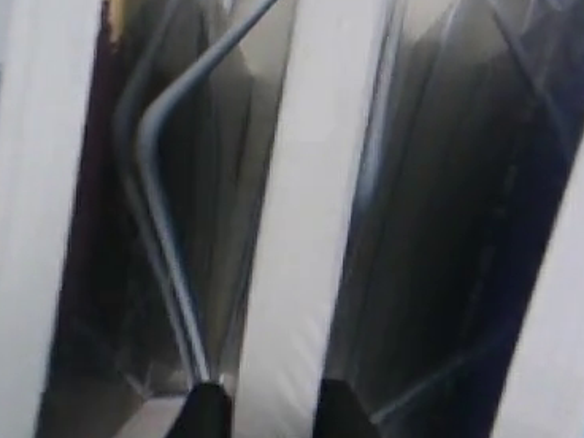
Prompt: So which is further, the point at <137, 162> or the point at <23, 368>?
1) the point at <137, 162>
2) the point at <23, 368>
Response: 1

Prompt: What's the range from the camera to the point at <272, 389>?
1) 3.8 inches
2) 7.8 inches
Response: 1

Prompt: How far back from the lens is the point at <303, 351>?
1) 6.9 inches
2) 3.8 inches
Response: 2

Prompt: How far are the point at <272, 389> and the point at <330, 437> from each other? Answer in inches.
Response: 0.4 inches

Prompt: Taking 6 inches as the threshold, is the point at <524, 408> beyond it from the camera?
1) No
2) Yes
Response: 1

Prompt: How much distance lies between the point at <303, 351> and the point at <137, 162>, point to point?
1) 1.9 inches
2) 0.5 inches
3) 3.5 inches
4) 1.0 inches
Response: 1

